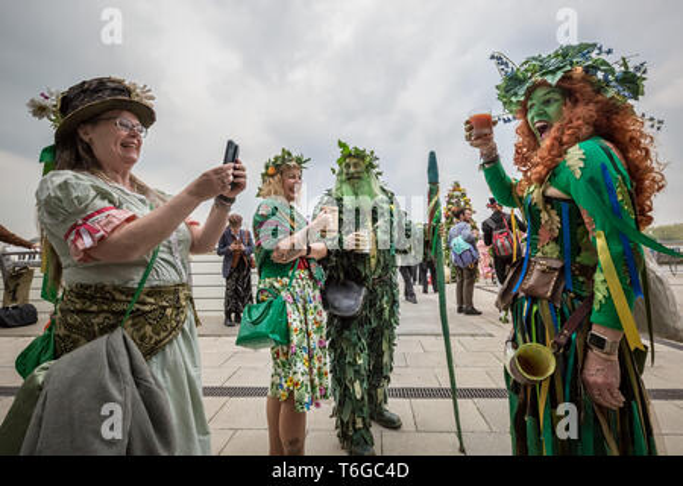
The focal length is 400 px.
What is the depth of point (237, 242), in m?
4.831
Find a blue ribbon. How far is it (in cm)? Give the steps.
Location: (621, 236)
Edge pixels: (603, 164), (639, 296)
Apparent size = sqrt((639 - 603)^2 + (296 - 164)^2) = 137 px
True size: about 36.3 cm
Distance from the camera = focal length * true size / apparent size = 400 * 36.3 / 137 = 106.0 cm
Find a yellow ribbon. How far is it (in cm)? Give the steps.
Location: (618, 293)
Edge pixels: (597, 233), (642, 350)
Apparent size = sqrt((642 - 597)^2 + (350 - 233)^2) = 125 px
True size: about 32.4 cm
Distance from the camera = focal length * true size / apparent size = 400 * 32.4 / 125 = 103.7 cm
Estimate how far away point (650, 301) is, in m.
1.221
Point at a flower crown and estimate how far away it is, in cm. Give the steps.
Location: (563, 64)
Edge pixels: (501, 75), (647, 72)
Apparent size = sqrt((647 - 501)^2 + (75 - 72)^2) = 146 px
True size: about 46.4 cm
Distance from the camera = focal length * true size / apparent size = 400 * 46.4 / 146 = 127.1 cm
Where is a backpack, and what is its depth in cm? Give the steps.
Location: (503, 242)
Edge pixels: (500, 257), (504, 216)
Apparent size = sqrt((504 - 500)^2 + (257 - 216)^2) = 41 px
True size: about 45.4 cm
Distance from the camera = focal length * true size / apparent size = 400 * 45.4 / 41 = 442.9 cm
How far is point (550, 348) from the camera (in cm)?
118.9
